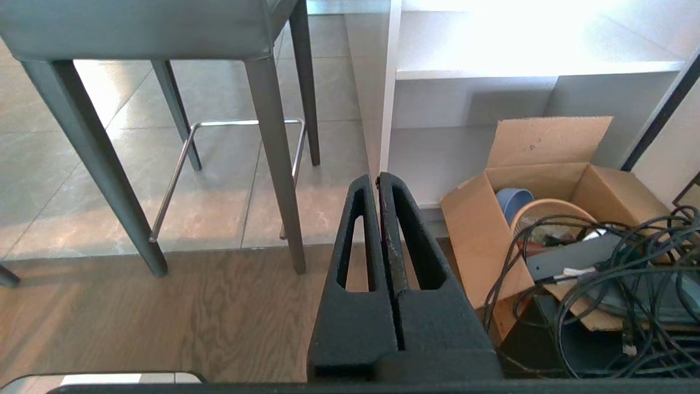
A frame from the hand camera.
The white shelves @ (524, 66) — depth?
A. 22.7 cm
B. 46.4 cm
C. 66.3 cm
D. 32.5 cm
C. 66.3 cm
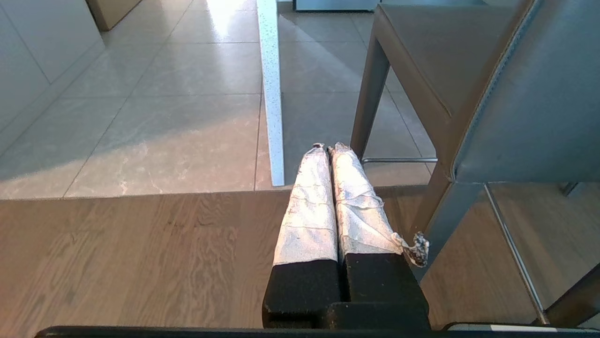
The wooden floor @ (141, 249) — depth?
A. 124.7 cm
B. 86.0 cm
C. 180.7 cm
B. 86.0 cm
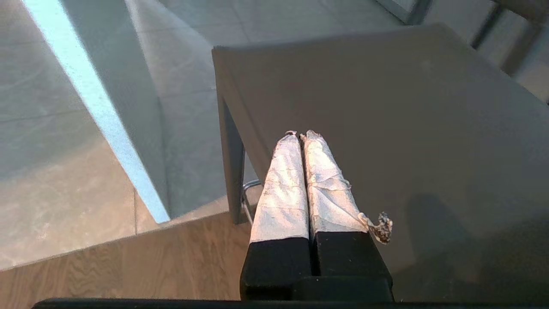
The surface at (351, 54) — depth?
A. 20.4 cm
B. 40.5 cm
B. 40.5 cm
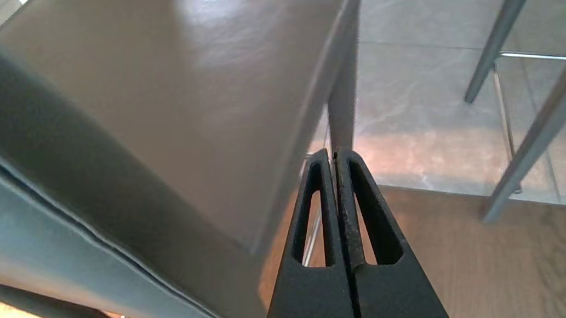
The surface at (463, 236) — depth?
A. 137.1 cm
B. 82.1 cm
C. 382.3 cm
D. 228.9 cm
B. 82.1 cm
